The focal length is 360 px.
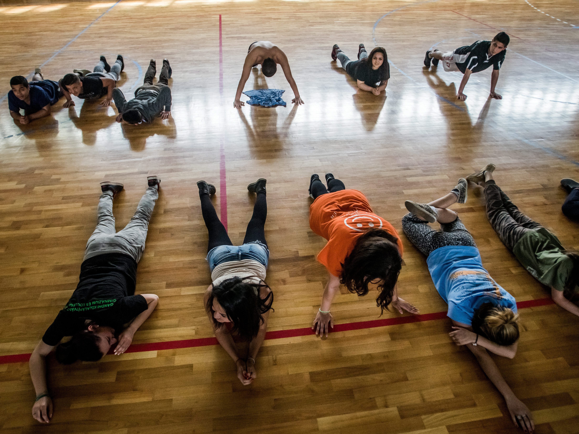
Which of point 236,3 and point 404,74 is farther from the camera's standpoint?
point 236,3

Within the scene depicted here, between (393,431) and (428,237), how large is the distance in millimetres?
1546

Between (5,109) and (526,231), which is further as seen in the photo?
(5,109)

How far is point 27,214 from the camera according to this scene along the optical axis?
3506mm

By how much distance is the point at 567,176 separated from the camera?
13.8ft

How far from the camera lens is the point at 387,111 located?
5446 millimetres

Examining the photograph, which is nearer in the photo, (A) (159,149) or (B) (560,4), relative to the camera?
(A) (159,149)

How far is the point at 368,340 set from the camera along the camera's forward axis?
2.64 m

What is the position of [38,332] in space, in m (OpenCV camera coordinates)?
(-1.87, 0.86, 2.59)

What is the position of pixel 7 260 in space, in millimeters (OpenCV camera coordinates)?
(-2512, 388, 3069)

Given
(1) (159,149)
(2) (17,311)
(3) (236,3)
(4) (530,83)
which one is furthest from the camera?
(3) (236,3)

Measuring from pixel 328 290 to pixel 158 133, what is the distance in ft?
11.5

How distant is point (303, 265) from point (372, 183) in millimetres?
1428

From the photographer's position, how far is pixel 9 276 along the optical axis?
2936 millimetres

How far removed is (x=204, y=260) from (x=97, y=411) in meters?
1.35

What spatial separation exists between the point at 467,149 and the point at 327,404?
3661mm

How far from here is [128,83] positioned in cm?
609

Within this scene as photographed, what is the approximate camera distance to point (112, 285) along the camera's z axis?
2.56 meters

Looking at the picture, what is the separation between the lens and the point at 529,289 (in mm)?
3015

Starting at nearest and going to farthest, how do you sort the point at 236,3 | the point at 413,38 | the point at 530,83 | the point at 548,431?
the point at 548,431 < the point at 530,83 < the point at 413,38 < the point at 236,3

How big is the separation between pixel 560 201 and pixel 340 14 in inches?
317

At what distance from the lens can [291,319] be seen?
9.00 ft

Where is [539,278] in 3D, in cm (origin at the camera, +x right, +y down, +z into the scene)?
(202, 50, 299)
